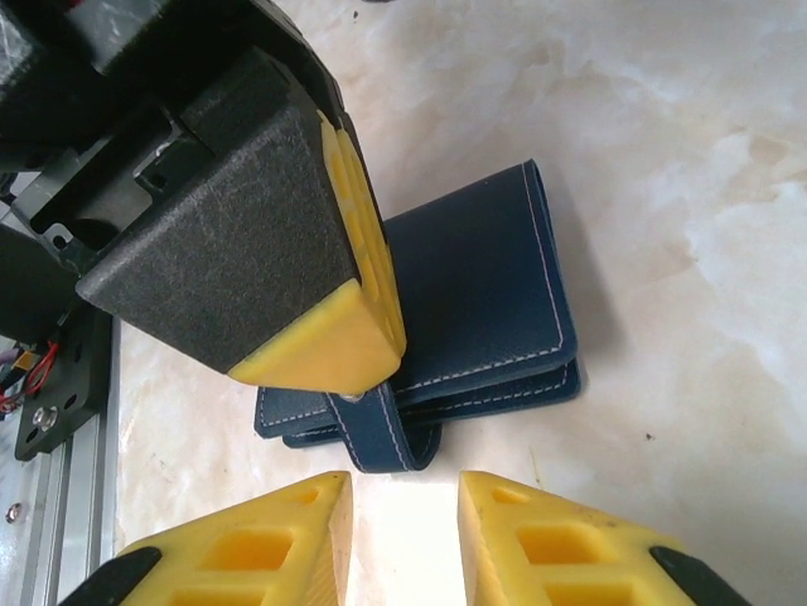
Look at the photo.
Input: Q: in the gripper's frame, how should the end effector translate to align with the navy wallet at 486,284?
Output: 23mm to the right; 17mm up.
Input: find the forward offset of the navy wallet at 486,284 from the fingertips along the tool axis
Output: 61mm.
